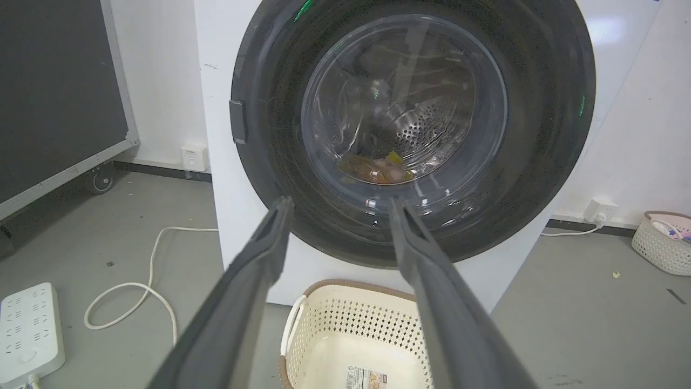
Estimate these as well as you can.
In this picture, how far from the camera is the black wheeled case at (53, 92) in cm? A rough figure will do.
roughly 71 cm
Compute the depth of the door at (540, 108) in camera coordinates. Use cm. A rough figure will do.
roughly 35 cm
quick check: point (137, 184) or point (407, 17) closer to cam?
point (407, 17)
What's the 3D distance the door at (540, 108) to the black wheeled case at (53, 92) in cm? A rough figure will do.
roughly 116 cm
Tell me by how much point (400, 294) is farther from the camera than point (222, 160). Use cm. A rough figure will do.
roughly 11 cm
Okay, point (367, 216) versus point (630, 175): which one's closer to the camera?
point (367, 216)
